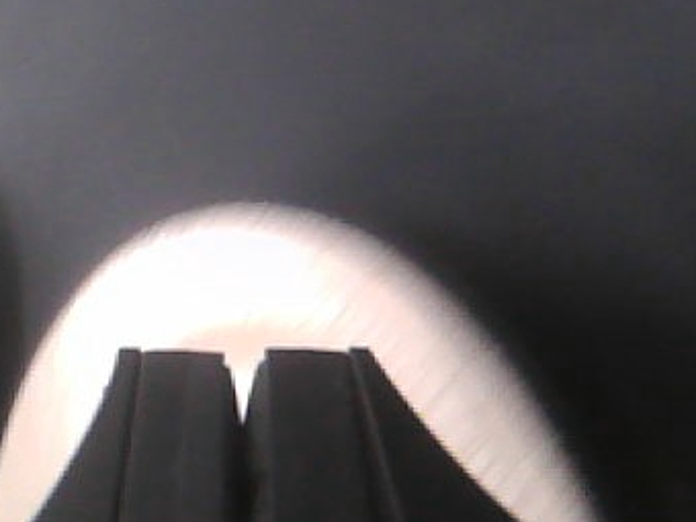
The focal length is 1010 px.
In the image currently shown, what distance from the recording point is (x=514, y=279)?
266mm

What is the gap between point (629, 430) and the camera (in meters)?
0.25

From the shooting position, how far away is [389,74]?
0.29 meters

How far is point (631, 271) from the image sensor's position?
24.9 cm

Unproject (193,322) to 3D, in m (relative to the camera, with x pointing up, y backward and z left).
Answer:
(-0.017, -0.278, 0.042)

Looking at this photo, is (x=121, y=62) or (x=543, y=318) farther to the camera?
(x=121, y=62)

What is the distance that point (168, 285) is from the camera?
0.28 meters

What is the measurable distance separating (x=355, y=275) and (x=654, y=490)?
8.2 centimetres

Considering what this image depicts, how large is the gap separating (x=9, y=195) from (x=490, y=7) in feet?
0.73

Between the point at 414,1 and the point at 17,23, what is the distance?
198 mm

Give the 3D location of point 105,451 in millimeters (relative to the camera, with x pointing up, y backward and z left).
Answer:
(-17, -94, 22)

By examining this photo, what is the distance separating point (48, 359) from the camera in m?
0.31

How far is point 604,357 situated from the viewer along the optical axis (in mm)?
252

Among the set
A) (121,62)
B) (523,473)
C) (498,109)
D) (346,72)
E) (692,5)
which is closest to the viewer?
(523,473)

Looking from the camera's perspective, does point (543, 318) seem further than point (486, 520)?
Yes

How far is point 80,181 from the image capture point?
1.231 ft

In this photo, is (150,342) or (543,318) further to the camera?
(150,342)

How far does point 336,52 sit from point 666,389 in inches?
5.16

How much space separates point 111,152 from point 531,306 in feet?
0.57

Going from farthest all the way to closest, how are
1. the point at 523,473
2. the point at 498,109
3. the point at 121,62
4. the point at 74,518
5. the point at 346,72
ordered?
the point at 121,62 > the point at 346,72 > the point at 498,109 > the point at 523,473 > the point at 74,518

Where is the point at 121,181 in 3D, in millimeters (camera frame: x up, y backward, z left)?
(28, -361, 81)

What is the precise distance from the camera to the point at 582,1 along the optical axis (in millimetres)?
258
